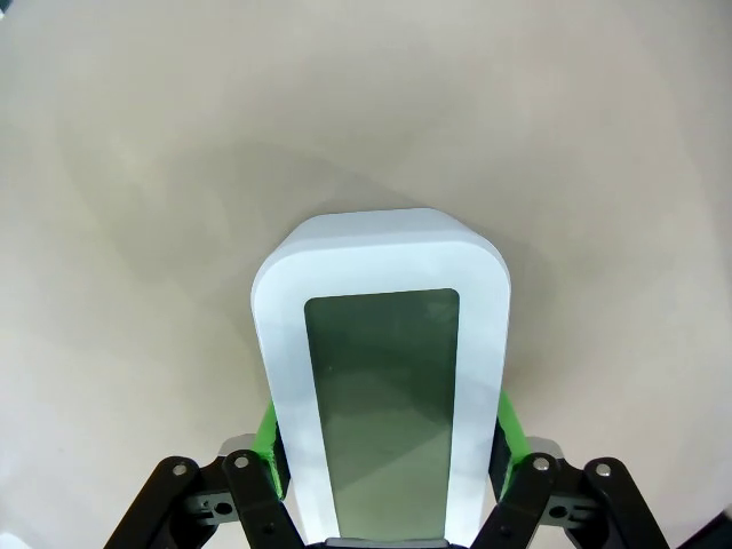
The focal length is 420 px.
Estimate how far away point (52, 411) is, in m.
0.172
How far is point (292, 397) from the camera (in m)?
0.107
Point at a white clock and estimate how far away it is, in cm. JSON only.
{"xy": [380, 308], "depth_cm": 10.0}
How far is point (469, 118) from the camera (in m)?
0.135
